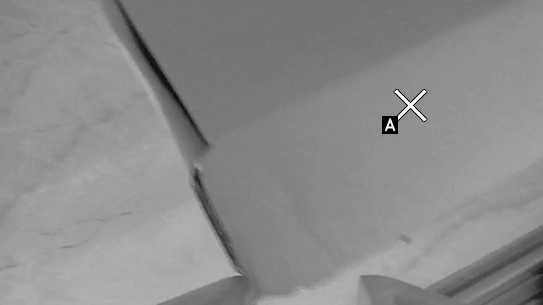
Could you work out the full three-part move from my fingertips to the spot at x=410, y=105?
Right 25 millimeters, up 23 millimeters and forward 41 millimeters
